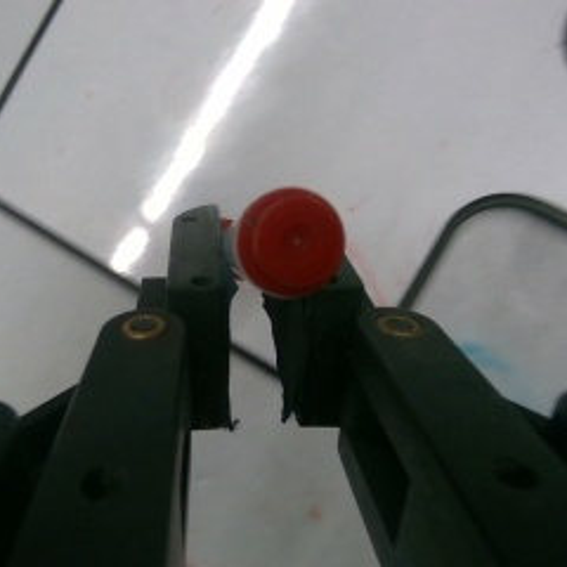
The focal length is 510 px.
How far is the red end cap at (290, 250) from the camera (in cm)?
8.0
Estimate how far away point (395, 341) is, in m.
0.077
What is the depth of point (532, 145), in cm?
15.2
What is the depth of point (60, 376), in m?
0.175
